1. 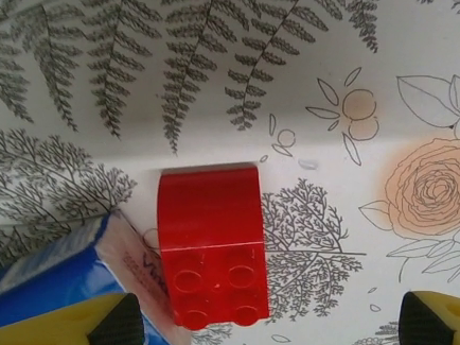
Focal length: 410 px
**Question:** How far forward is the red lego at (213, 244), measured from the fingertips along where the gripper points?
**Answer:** About 30 mm.

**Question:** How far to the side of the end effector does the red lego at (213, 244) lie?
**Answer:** 16 mm to the left.

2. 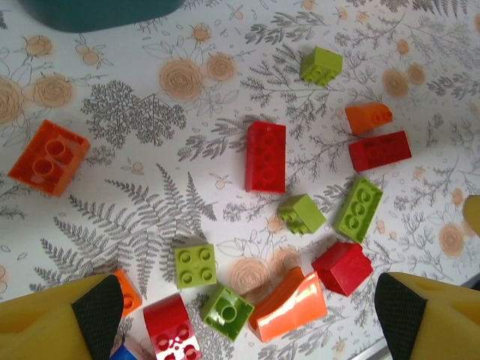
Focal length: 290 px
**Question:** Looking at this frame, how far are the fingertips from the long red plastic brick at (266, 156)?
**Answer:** About 180 mm.

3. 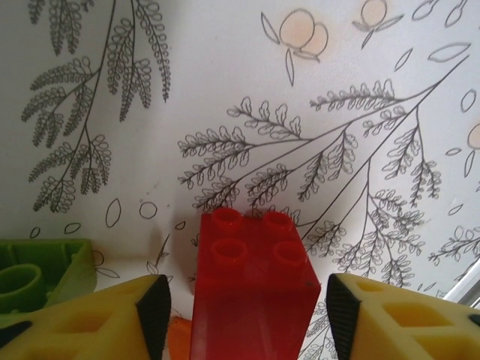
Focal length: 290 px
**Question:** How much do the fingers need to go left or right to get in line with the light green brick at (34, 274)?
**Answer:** 62 mm to the left.

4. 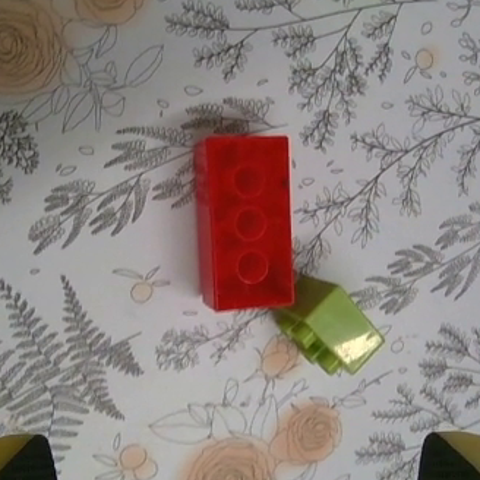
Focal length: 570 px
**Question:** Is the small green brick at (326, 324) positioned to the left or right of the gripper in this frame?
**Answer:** Right.

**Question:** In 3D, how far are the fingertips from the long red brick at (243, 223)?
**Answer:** About 125 mm.

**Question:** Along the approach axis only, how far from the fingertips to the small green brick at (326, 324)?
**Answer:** About 111 mm.

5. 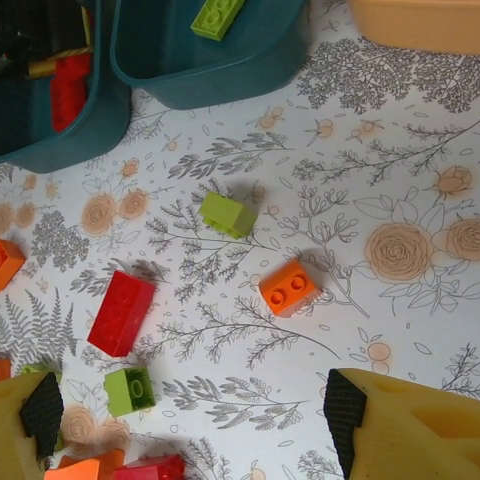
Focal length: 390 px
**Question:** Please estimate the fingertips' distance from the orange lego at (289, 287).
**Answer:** About 168 mm.

